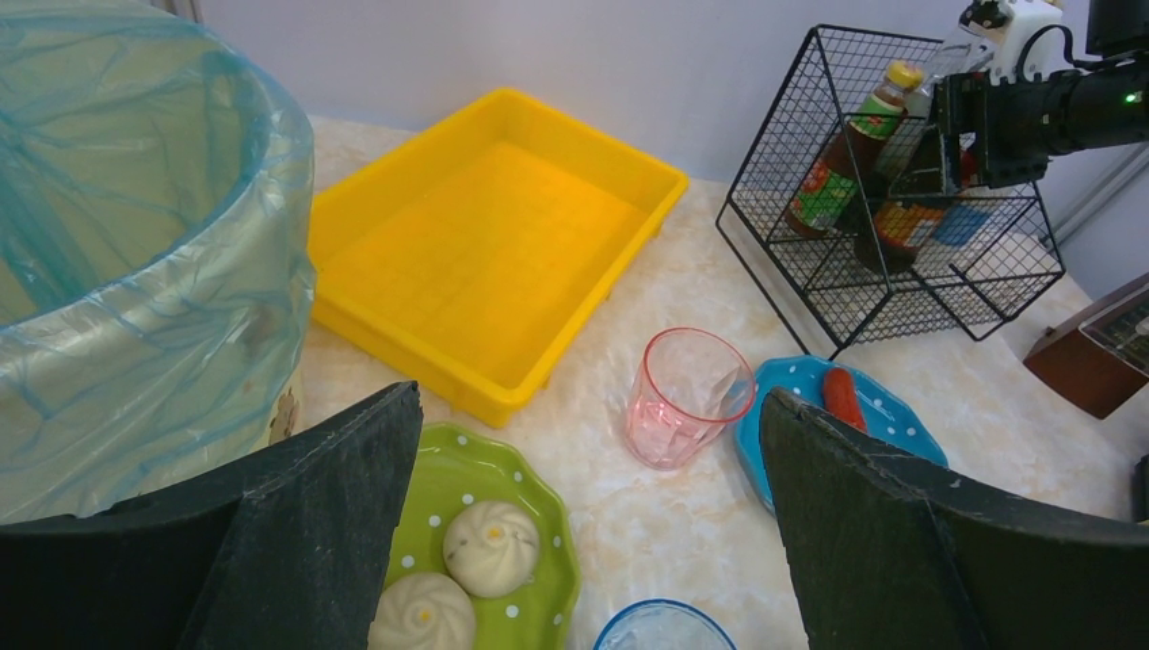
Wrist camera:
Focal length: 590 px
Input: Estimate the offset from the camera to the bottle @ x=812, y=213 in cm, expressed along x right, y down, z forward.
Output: (24.9, -12.3, 63.8)
